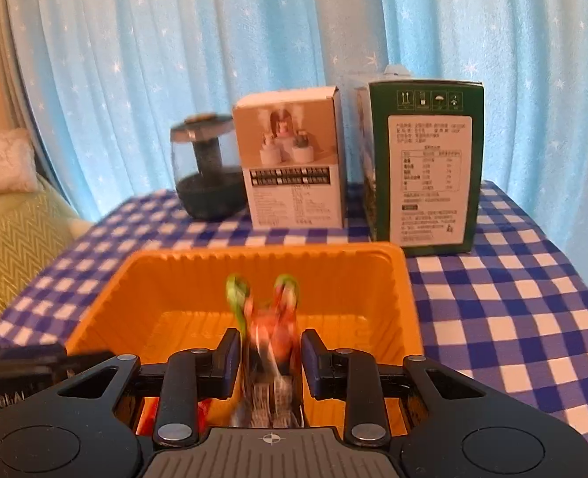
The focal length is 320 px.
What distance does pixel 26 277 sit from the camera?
86.3cm

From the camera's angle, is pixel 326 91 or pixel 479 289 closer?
pixel 479 289

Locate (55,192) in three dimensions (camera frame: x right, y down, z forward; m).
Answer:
(-0.995, -0.211, 1.119)

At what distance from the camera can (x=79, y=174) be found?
3.728 ft

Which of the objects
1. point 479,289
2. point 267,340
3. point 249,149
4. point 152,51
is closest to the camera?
point 267,340

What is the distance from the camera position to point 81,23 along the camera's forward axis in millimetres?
754

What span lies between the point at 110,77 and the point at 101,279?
719 mm

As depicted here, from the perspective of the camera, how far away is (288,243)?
44.4 cm

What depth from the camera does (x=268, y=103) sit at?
0.398 metres

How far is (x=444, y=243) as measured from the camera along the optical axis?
1.207ft

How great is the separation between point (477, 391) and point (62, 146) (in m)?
1.465

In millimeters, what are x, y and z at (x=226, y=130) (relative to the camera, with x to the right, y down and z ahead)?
(-104, -172, 495)

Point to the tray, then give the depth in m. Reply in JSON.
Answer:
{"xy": [263, 252], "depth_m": 0.299}

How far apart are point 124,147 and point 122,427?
3.479ft

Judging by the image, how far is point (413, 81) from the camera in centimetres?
28.5

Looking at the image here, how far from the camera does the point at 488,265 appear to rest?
0.348 meters

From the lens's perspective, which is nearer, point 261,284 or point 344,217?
point 261,284

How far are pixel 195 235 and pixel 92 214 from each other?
1022 mm
